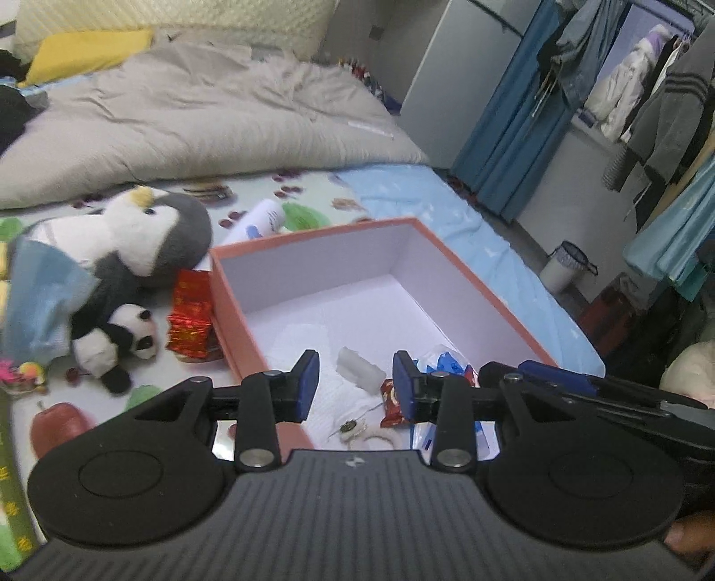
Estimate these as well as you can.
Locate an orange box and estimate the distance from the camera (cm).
(313, 237), 40 cm
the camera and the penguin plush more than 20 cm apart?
yes
